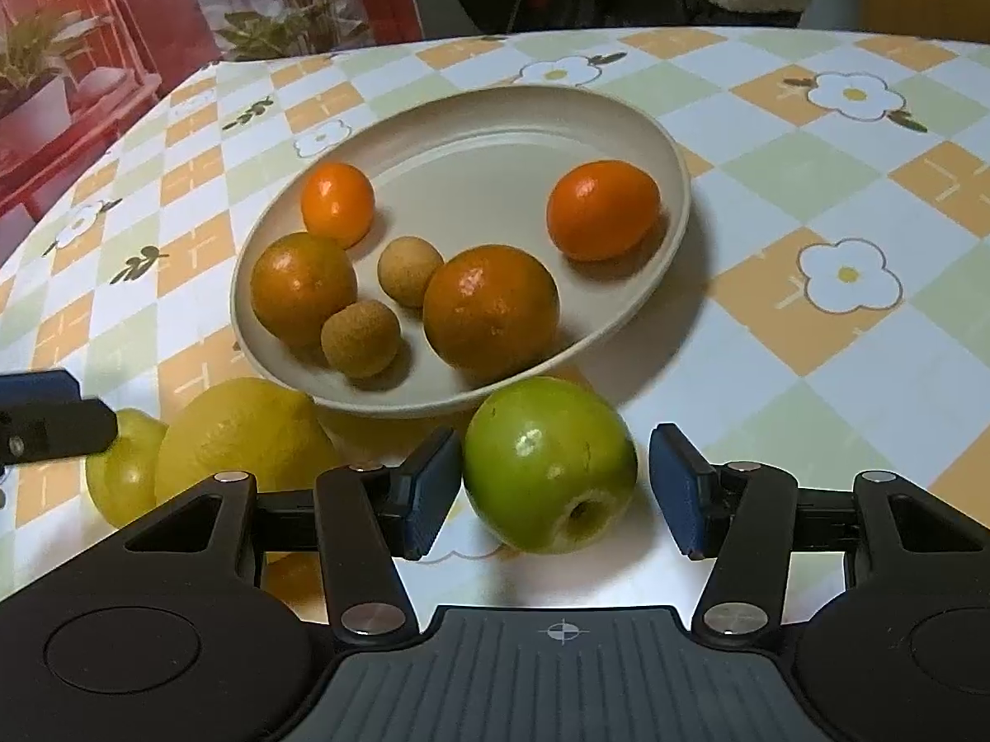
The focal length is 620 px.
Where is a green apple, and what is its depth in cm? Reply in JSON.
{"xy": [549, 473], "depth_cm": 12.6}
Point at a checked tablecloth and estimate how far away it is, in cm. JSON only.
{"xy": [956, 180], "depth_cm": 24.1}
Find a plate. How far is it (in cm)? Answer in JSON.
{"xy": [502, 131], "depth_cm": 30.9}
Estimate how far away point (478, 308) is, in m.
0.189
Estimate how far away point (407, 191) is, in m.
0.297
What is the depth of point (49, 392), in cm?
17.1
